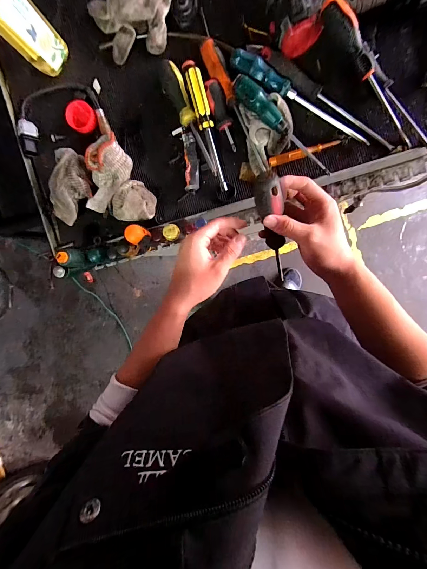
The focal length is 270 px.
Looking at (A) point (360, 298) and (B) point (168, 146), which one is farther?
(B) point (168, 146)

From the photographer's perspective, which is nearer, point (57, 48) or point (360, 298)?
point (360, 298)

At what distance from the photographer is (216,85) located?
41.0 cm

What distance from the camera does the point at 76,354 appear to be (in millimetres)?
1621

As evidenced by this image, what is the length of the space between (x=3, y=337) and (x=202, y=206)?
1772 millimetres

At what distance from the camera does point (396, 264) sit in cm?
136.0

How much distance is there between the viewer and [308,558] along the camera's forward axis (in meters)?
0.15

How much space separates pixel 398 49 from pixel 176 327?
53.1 centimetres

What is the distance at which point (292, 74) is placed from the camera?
40.1cm

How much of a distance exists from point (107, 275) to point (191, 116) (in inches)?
49.03

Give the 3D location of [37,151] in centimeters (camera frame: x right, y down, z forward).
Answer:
(-31.3, -23.8, 47.5)

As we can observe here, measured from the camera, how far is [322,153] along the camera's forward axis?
1.379ft

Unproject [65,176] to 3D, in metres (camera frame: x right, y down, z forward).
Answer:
(-0.229, -0.166, 0.411)

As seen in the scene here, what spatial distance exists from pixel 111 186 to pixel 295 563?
18.38 inches

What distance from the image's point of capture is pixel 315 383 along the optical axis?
21.7 cm

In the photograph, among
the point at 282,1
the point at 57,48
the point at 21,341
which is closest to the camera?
the point at 282,1

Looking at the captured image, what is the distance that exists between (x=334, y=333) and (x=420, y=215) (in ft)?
4.74

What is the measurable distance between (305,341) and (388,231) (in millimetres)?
1377

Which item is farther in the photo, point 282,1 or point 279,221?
point 282,1

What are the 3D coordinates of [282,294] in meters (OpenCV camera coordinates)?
(0.115, 0.017, 0.441)

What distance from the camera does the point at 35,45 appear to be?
1.344ft

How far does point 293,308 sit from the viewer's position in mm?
412

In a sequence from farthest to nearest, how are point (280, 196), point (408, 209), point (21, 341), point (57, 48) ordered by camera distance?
point (21, 341)
point (408, 209)
point (57, 48)
point (280, 196)
